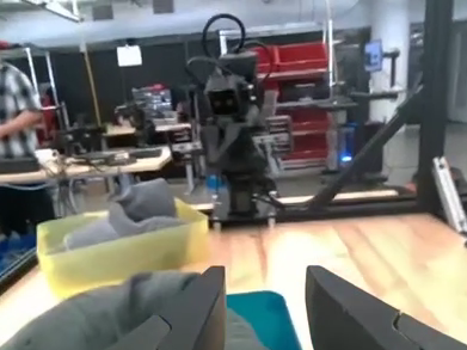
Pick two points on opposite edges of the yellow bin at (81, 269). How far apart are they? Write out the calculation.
Physical size ≈ 25.8 cm
Edge pixels: (40, 264), (207, 222)
Apparent size = √((207 − 40)² + (264 − 222)²) = 172 px
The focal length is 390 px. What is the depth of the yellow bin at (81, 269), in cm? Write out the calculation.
Depth = focal length × physical size ÷ apparent size = 390 × 25.8 ÷ 172 = 58.5 cm
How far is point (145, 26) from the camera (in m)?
4.917
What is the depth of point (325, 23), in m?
4.947
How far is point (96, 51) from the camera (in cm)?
494.7
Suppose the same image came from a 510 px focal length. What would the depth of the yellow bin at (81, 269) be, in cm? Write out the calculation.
Depth = focal length × physical size ÷ apparent size = 510 × 25.8 ÷ 172 = 76.5 cm
